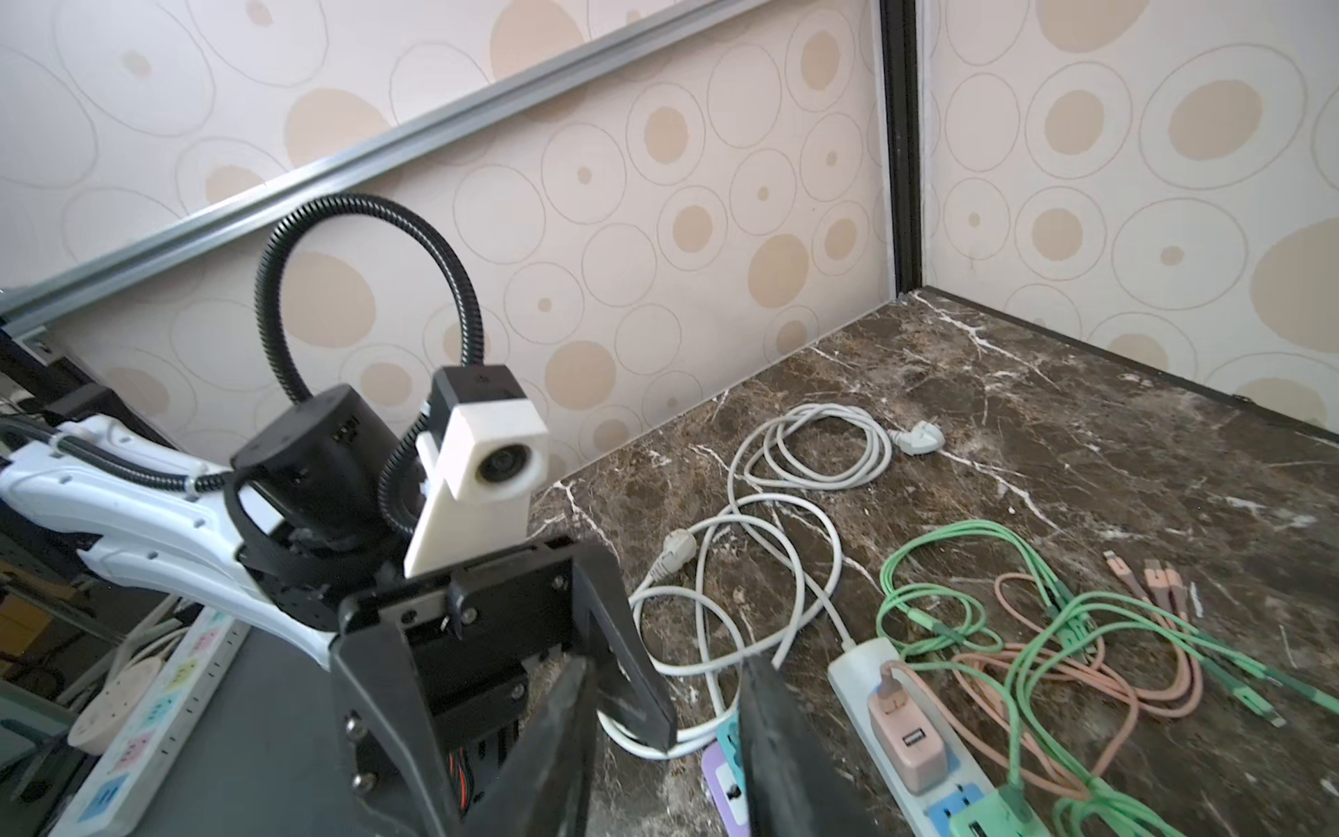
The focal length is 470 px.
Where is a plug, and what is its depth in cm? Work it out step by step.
Location: (904, 730)
Endpoints: (877, 688), (937, 783)
Size in the image = √((937 − 877)² + (783 − 688)²) = 112 px
Real size ≈ 6.3 cm
Depth = focal length × real size ÷ size in the image = 470 × 6.3 ÷ 112 = 26.4 cm
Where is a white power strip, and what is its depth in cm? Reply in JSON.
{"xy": [202, 649], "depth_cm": 61.2}
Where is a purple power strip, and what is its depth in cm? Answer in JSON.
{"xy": [718, 774], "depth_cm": 6.4}
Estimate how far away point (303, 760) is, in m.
0.474
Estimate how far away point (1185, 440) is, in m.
0.417
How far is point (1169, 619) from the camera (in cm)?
32.4
